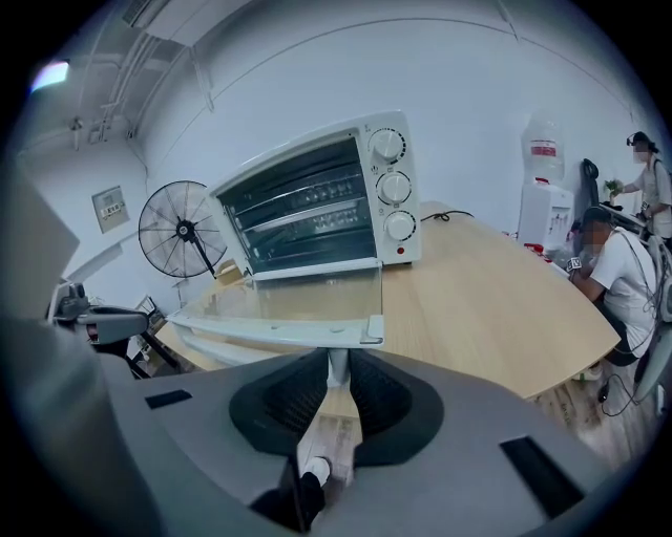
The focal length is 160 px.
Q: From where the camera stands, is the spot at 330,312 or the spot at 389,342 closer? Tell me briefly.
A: Looks like the spot at 389,342.
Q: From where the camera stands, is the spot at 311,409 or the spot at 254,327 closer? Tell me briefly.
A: Looks like the spot at 311,409.
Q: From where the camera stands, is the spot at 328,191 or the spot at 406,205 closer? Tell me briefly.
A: Looks like the spot at 406,205.
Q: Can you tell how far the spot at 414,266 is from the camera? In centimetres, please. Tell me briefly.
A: Close to 30.4 cm.
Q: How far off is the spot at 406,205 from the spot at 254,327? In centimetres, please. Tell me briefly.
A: About 25.9 cm, straight-line.
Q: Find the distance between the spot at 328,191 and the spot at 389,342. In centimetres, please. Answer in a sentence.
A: My estimate is 26.7 cm.
